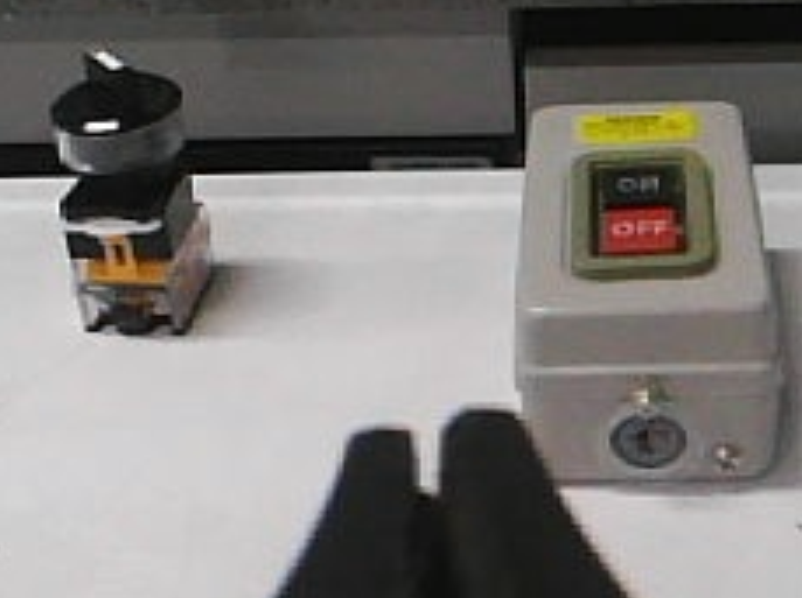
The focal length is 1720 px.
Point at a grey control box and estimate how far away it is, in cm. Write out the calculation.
Pixel: (646, 281)
Endpoints: (516, 292), (772, 292)
Size in pixels = 772 - 516 = 256 px
Actual size ~ 5.6 cm
Depth = focal length * actual size / size in pixels = 1720 * 5.6 / 256 = 37.6 cm
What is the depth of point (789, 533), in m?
0.38
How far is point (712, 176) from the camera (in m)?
0.42
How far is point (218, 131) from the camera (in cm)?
55.4
